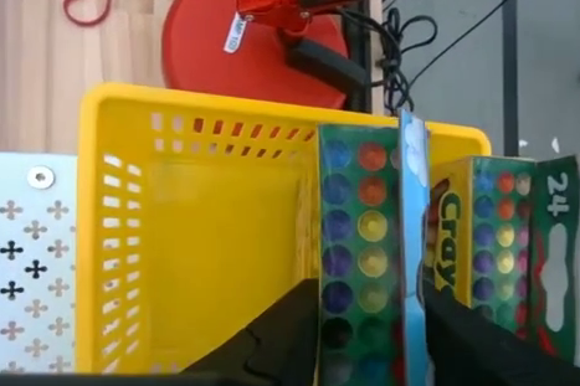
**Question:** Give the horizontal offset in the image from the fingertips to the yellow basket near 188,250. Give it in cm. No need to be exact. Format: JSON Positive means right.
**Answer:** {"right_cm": -8}

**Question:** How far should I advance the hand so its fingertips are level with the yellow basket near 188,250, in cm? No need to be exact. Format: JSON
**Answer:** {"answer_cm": 7}

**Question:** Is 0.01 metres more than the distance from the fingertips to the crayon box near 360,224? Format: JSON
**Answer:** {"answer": false}

